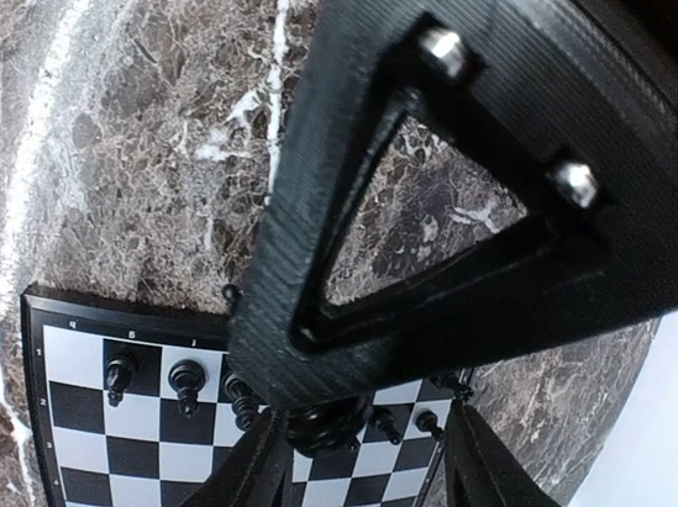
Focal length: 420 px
Operator: Give the distance from the end effector fingertips to the black pawn at (188, 376).
Robot: Approx. 0.135 metres
Operator: Which direction and how far sideways to align the fingertips with the black chessmen at (120, 370)?
Robot: Left by 0.119 metres
Operator: Forward gap along the approach axis between gripper tips and the black chessmen at (120, 370)?
Robot: Approx. 0.058 metres
